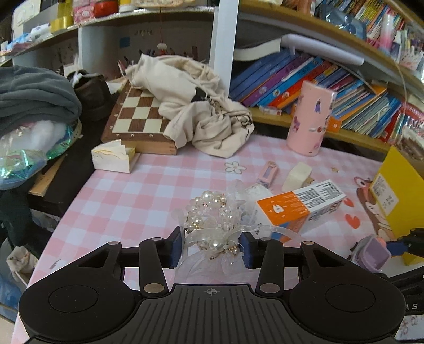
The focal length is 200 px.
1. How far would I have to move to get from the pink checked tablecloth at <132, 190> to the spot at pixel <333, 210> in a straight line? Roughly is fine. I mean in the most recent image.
12 in
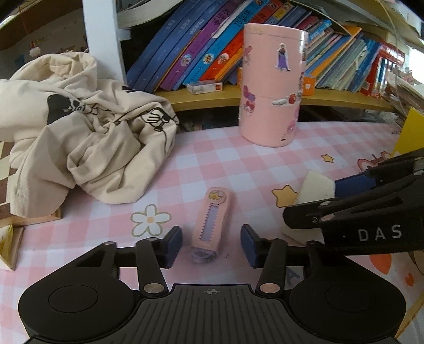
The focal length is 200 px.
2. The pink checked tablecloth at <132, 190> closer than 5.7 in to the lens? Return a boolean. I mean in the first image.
false
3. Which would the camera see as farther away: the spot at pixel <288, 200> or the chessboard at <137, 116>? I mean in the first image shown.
the chessboard at <137, 116>
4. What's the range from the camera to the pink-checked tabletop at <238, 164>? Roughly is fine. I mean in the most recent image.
9 in
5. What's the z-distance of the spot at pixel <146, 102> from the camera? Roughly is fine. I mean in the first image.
14 in
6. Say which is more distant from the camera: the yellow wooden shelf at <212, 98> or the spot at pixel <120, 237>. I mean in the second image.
the yellow wooden shelf at <212, 98>
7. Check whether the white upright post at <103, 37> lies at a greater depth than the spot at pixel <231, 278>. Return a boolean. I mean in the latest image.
true
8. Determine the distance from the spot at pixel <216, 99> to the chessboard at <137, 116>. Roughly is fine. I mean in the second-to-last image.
6 in
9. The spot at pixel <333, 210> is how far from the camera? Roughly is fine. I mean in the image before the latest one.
10 in
